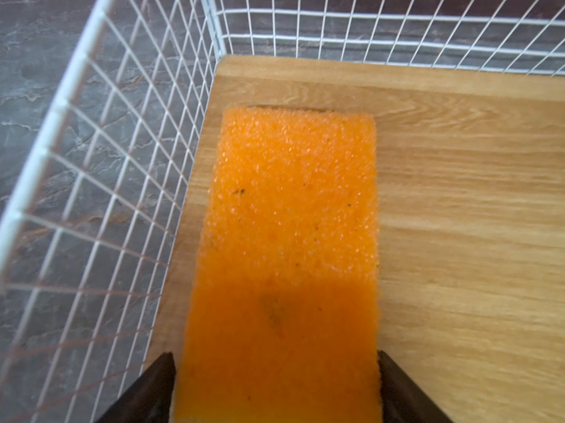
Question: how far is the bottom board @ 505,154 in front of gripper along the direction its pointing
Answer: 0.062 m

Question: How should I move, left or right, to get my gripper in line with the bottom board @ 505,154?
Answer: right

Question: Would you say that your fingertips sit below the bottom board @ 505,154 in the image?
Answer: yes

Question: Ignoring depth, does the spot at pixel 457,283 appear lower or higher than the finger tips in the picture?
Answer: higher

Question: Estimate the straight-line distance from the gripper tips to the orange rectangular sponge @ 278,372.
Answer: 0.013 m

